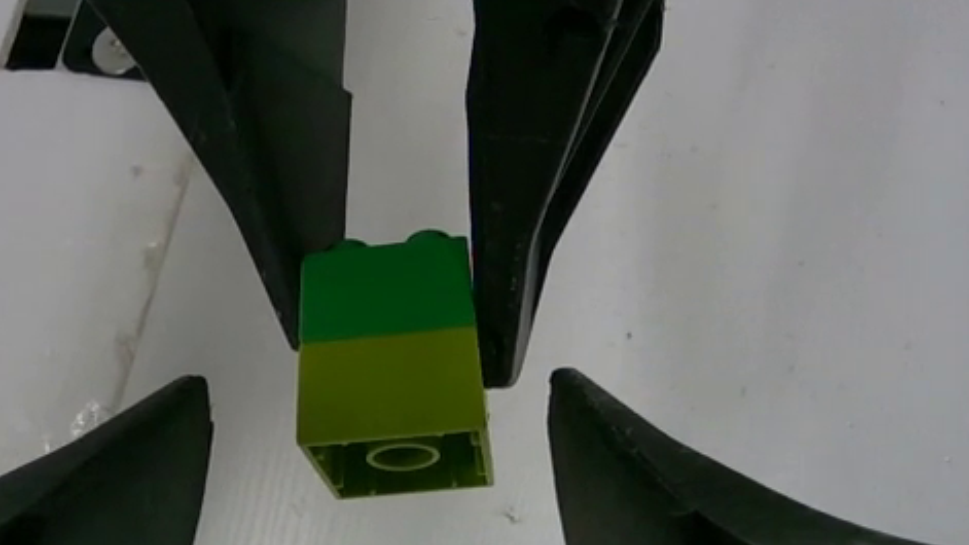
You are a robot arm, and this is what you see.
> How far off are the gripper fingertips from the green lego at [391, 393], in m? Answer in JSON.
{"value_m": 0.010}
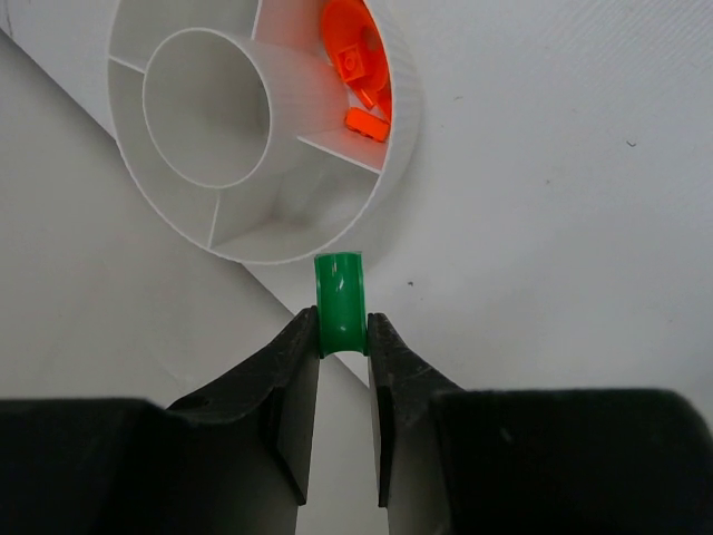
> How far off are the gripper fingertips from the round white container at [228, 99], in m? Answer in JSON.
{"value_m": 0.151}
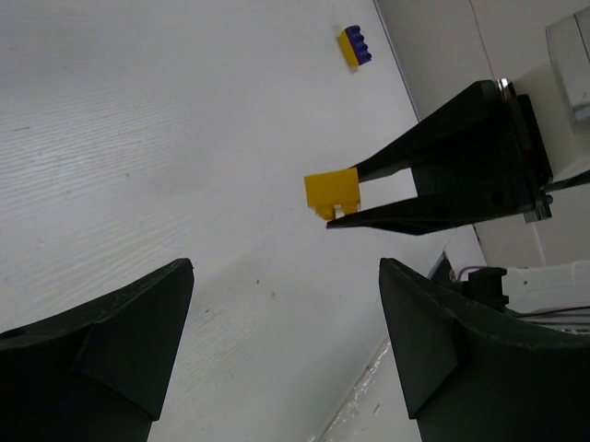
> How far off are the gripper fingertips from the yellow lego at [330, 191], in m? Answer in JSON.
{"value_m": 0.081}
